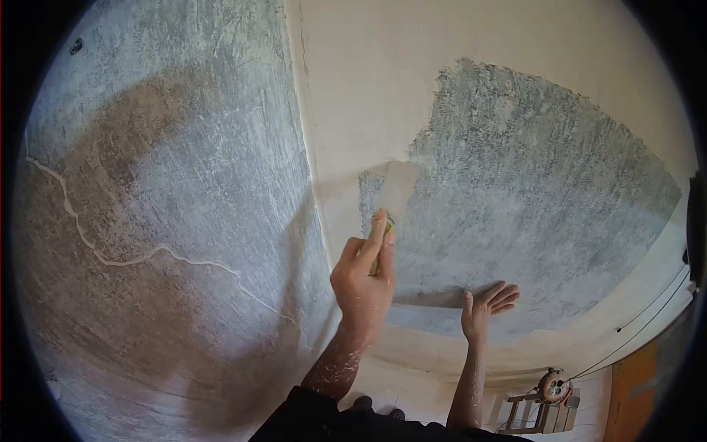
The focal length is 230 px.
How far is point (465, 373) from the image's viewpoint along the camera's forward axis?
0.389 m

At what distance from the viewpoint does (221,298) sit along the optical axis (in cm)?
22.6

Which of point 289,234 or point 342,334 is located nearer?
point 342,334

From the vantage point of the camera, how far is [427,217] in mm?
342

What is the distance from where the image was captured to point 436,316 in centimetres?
58.2

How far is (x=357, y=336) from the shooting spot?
10.66 inches

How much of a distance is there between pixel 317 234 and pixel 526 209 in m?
0.369

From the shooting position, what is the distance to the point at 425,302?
54.0cm

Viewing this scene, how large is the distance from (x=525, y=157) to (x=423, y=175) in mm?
142

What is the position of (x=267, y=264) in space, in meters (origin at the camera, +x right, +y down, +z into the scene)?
(-0.132, 0.051, 0.307)

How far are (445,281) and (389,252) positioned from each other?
0.761 ft

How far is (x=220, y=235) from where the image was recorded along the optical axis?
0.210 meters

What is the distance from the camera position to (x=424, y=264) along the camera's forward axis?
0.427m

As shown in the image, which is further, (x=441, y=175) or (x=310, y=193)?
(x=310, y=193)

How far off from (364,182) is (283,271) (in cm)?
19.1

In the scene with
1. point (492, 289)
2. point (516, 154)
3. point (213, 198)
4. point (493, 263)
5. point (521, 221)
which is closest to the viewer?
point (213, 198)

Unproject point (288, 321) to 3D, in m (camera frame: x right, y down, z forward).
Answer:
(-0.137, 0.178, 0.400)

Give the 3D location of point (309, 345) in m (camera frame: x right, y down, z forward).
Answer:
(-0.130, 0.303, 0.529)

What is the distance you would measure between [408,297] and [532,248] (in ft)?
1.089

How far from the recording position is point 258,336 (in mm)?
314

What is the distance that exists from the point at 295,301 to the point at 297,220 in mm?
168

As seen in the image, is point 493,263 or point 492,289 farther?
point 492,289

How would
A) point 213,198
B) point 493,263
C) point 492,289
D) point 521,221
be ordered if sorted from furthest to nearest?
point 492,289, point 493,263, point 521,221, point 213,198
